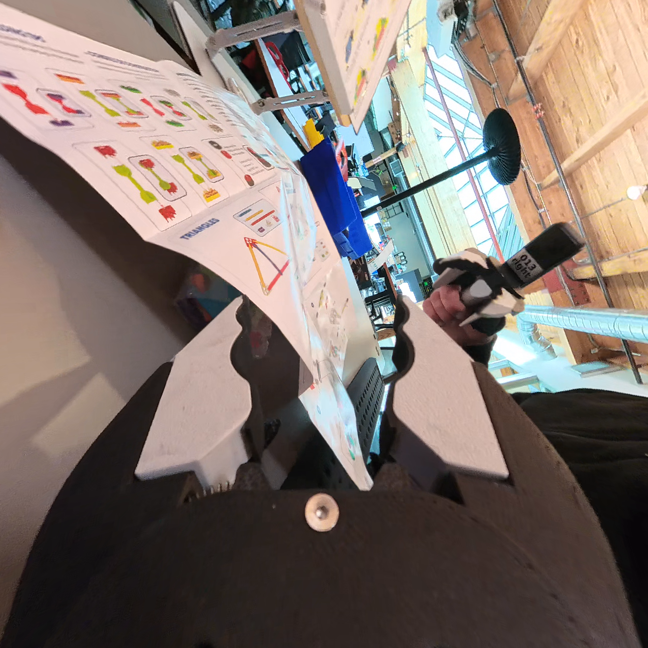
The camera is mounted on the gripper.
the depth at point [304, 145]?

approx. 244.9 cm

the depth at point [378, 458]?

approx. 39.1 cm

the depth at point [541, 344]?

approx. 435.6 cm

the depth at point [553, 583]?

approx. 4.4 cm

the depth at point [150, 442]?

approx. 6.5 cm

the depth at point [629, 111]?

approx. 215.5 cm

